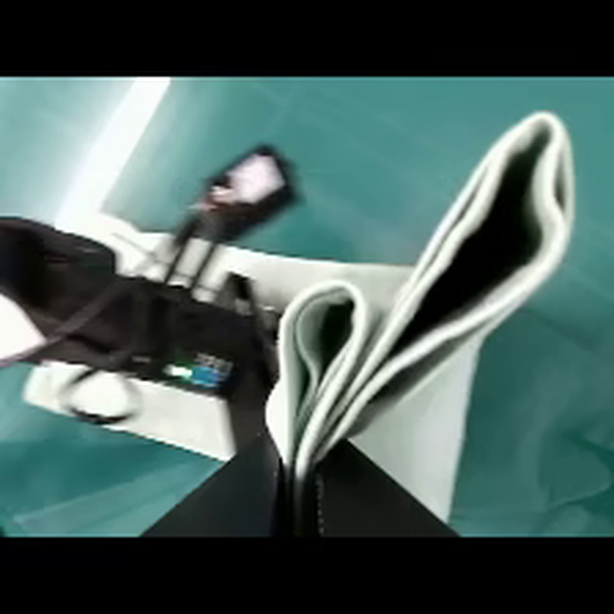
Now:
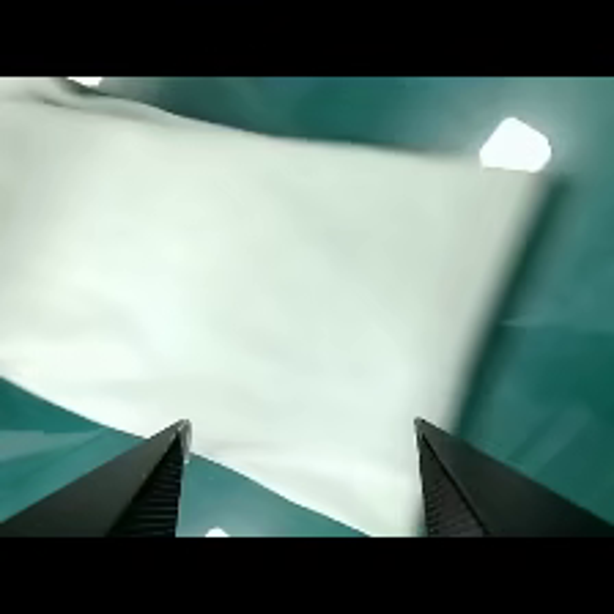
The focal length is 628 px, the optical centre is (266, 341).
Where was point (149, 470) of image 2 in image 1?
on the gripper
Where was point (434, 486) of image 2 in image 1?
on the gripper
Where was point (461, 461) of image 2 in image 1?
on the gripper
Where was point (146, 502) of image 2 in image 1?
on the gripper
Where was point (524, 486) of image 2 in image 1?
on the gripper
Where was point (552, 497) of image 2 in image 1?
on the gripper
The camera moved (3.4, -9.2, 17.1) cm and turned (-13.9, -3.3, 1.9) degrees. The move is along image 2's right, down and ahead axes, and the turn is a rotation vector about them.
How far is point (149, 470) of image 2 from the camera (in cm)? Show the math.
Same point in image 1: it moves with the camera, so can't triangulate
Depth ≈ 16.3 cm
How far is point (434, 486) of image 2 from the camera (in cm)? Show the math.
Same point in image 1: it moves with the camera, so can't triangulate
Depth ≈ 17.5 cm
